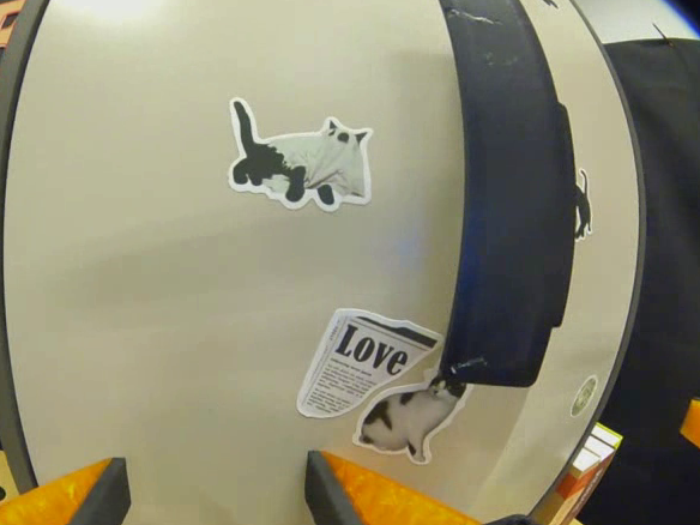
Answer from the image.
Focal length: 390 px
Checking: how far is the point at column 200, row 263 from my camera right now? Approx. 12.9 cm
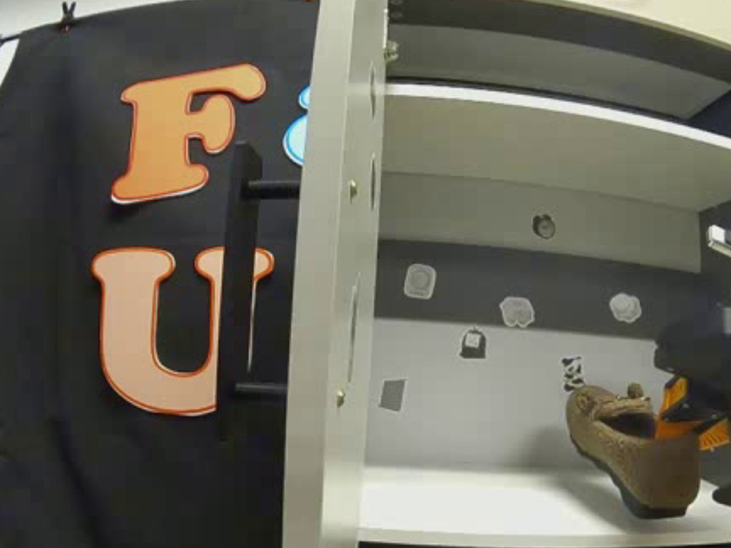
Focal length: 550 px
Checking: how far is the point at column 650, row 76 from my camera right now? Approx. 65.3 cm
